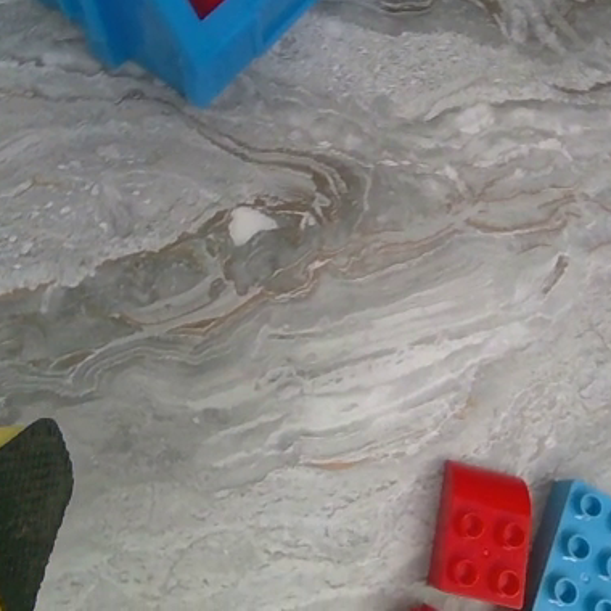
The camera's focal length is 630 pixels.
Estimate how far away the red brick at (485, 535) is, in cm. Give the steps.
True span ≈ 3.6 cm
Endpoints: (435, 528), (531, 542)
Span in pixels = √((531 - 435)² + (542 - 528)²) = 97 px
Depth = focal length · true span / span in pixels = 630 · 3.6 / 97 = 23.4 cm
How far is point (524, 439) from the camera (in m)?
0.271
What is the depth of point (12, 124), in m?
0.298
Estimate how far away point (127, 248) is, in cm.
28.1
